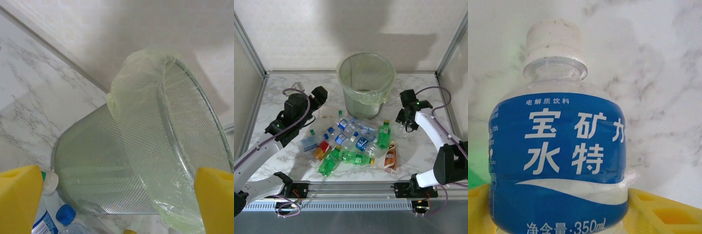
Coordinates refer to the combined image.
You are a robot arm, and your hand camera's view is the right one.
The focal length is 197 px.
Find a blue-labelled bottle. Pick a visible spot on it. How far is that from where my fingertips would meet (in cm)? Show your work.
Where the fingertips would meet: pixel (560, 197), depth ≈ 9.3 cm
Blue-labelled bottle: pixel (557, 160), depth ≈ 7.0 cm
Forward = object depth - fingertip depth = 7.0 - 9.3 = -2.3 cm
Right of the fingertips ≈ -0.1 cm
Down from the fingertips ≈ -2.2 cm
Distance = sqrt(forward^2 + right^2 + down^2) = sqrt((-2.3)^2 + (-0.1)^2 + (-2.2)^2) = 3.2 cm
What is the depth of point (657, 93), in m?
0.187
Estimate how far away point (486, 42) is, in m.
0.182
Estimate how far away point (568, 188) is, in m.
0.069
